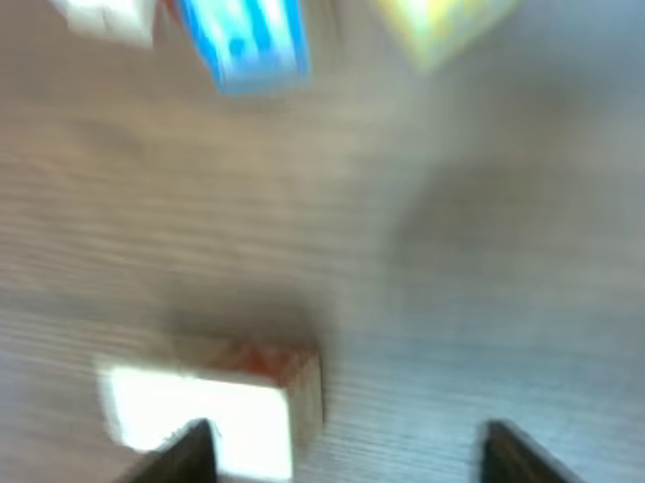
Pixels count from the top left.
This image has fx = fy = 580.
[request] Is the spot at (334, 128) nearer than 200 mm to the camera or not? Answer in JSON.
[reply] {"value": true}
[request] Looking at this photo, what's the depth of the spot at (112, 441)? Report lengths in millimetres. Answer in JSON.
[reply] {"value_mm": 235}
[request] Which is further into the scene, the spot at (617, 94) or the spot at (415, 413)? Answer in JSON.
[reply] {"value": "spot at (415, 413)"}
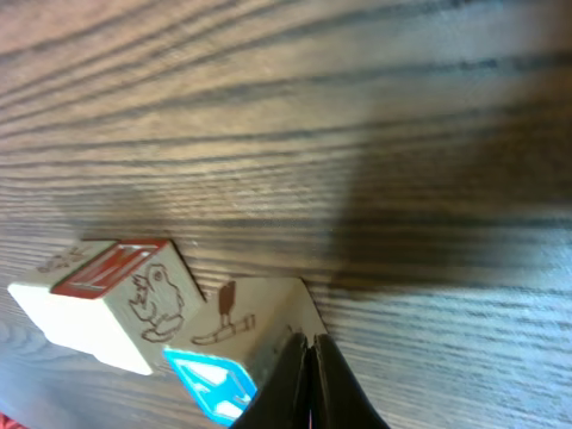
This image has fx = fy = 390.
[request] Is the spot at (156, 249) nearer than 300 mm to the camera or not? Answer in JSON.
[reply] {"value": true}
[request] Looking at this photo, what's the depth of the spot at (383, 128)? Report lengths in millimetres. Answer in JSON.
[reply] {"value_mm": 74}
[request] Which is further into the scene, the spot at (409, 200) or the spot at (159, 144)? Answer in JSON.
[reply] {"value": "spot at (159, 144)"}
